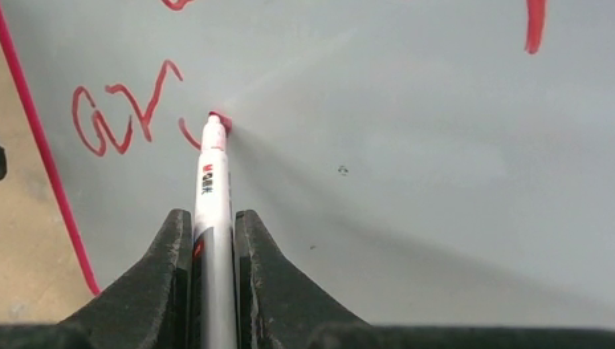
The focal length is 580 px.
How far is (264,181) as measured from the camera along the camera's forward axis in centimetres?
21.5

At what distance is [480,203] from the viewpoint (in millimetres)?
191

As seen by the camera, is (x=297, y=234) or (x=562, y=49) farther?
(x=297, y=234)

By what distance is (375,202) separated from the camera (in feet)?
0.67

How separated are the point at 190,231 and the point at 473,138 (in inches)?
3.60

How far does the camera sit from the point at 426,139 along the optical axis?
184mm

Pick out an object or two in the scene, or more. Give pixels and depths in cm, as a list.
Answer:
- slim white red-tipped marker (211, 174): 16.3 cm

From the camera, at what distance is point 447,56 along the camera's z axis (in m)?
0.17

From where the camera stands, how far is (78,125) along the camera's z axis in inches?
9.17

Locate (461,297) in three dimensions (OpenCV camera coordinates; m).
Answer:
(0.053, 0.044, 0.215)

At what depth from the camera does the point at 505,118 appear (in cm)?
17.2

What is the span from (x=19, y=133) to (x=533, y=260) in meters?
0.37

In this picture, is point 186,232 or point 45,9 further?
point 45,9

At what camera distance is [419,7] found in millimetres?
161

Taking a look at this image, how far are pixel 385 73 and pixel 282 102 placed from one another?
1.42 inches

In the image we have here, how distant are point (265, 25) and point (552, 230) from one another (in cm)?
10.8

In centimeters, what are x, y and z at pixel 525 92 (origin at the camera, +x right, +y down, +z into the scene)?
(5.8, -2.3, 16.6)
